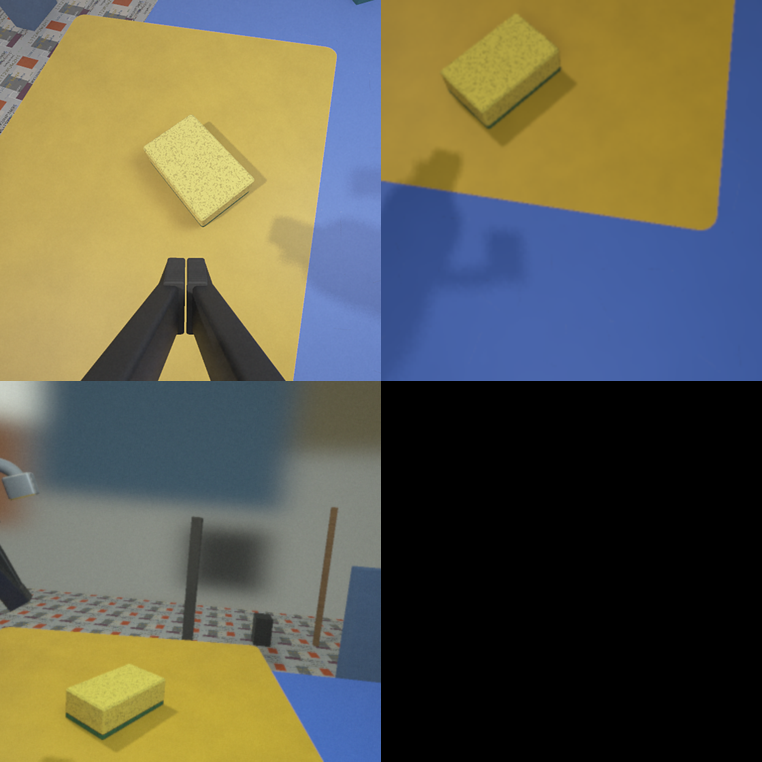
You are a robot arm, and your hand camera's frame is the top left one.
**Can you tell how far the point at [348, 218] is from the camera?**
Its depth is about 24.9 cm.

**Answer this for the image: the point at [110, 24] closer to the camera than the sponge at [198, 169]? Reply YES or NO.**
NO

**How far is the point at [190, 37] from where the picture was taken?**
It's 35.9 cm away.

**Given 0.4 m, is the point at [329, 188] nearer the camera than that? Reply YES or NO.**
YES

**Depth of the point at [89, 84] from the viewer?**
About 34.3 cm.

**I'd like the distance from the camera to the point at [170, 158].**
About 24.8 cm from the camera.

